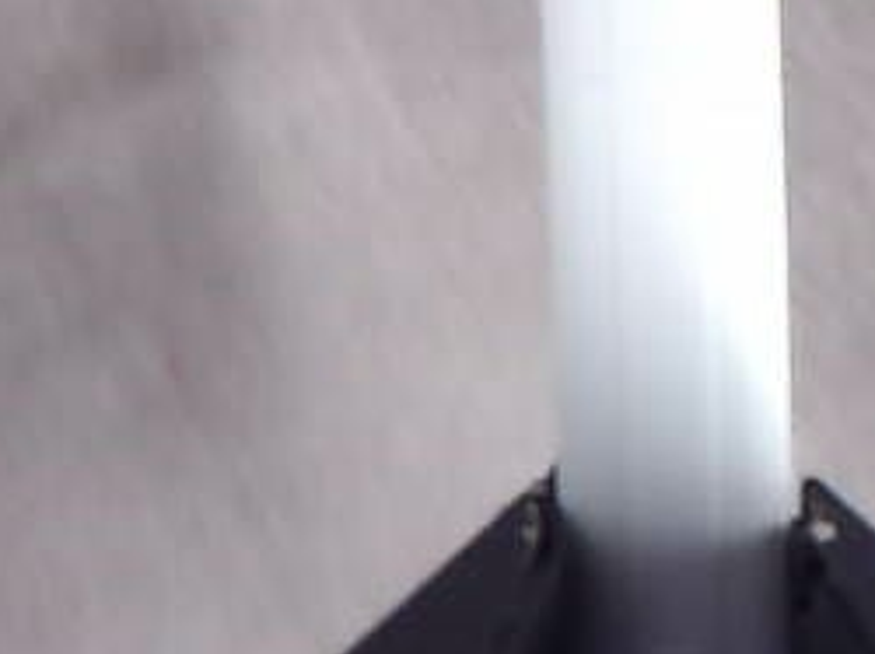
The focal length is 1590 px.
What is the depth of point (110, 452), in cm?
29.1
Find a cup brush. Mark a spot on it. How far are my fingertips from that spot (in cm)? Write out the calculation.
Where the fingertips would meet: at (676, 536), depth ≈ 13.3 cm
Cup brush: at (659, 180), depth ≈ 11.4 cm
Forward = object depth - fingertip depth = 11.4 - 13.3 = -1.9 cm
Right of the fingertips ≈ -0.1 cm
Down from the fingertips ≈ -2.9 cm
Distance = √(forward² + right² + down²) = √((-1.9)² + (-0.1)² + (-2.9)²) = 3.5 cm
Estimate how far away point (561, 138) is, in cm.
11.7
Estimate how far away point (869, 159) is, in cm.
38.4
